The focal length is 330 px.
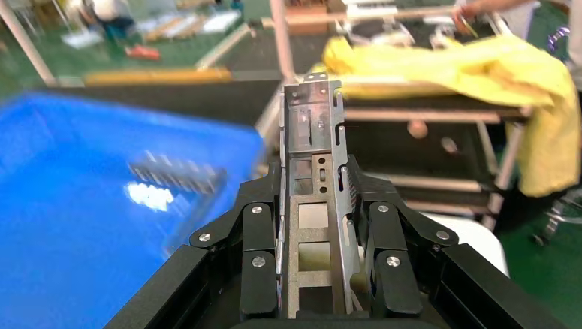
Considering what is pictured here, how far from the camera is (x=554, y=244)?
56.99 inches

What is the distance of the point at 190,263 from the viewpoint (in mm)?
96

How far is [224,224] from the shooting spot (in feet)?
0.373

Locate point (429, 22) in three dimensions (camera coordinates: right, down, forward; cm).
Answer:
(63.0, -64.6, 147.7)

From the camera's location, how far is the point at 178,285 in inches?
3.44

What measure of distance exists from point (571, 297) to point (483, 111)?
92.7 cm

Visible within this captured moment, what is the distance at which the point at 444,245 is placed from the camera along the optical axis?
0.331ft

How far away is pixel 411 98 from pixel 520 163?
42.7 centimetres

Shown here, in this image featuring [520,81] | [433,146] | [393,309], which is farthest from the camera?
[433,146]

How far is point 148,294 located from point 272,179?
0.072 metres

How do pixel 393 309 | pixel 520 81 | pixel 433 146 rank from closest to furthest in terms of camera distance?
pixel 393 309 → pixel 520 81 → pixel 433 146

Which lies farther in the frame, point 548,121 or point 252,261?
point 548,121

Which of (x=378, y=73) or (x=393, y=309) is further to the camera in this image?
(x=378, y=73)

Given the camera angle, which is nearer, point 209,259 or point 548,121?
point 209,259

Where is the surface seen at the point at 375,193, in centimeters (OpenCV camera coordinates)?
(3.3, 1.1, 12.9)

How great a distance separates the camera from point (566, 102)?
0.849 meters

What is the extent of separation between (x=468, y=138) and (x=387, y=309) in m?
1.479

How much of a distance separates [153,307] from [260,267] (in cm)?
2.9

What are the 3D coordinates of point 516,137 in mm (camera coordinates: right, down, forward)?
(699, -83, 999)

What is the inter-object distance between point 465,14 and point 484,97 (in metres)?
0.751

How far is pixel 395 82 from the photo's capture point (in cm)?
96.7

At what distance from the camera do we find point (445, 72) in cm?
93.4

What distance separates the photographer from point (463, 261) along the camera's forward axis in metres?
0.094
